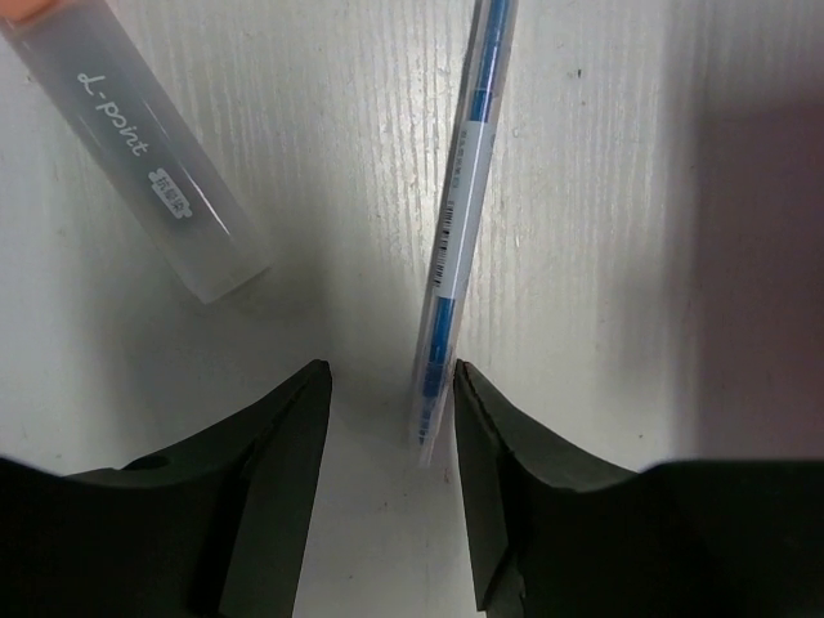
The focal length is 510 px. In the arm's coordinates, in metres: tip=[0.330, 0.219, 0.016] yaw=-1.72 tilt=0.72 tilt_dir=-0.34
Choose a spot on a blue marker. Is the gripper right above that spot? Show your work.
Blue marker: pixel (458, 225)
Going straight down, the gripper lands at: (389, 369)
Error right in the image ≈ 0.020 m
Error up in the image ≈ 0.042 m
Image right, in the arm's axes = (cos(yaw), sin(yaw)) = (cos(-1.72), sin(-1.72)) = (-0.149, -0.989)
Image up, in the arm's axes = (-sin(yaw), cos(yaw)) = (0.989, -0.149)
Move = error right · image right + error up · image up = 0.020 · (-0.149, -0.989) + 0.042 · (0.989, -0.149) = (0.039, -0.026) m
Goal = tip + move = (0.330, 0.219) + (0.039, -0.026) = (0.369, 0.193) m
Length of the move = √(0.039² + (-0.026)²) = 0.047 m
Lined up (within 0.02 m)? 0.047 ≥ 0.02, so no
